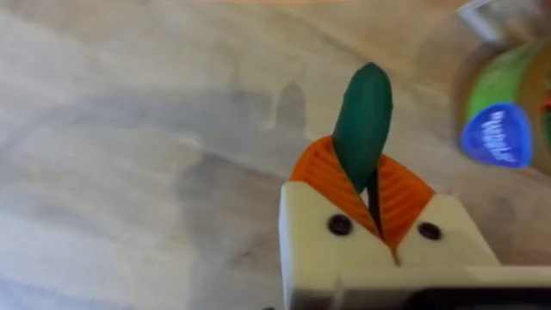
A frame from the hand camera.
pixel (30, 297) z distance from camera: 251 millimeters.
pixel (495, 185) depth estimate: 374 millimeters.
pixel (510, 213) depth value: 378 millimeters.
lens-to-pixel (333, 43) distance: 327 millimeters.
farther target (pixel (401, 120), pixel (103, 82)): Pixel (401, 120).
estimated depth of pixel (202, 89): 294 millimeters.
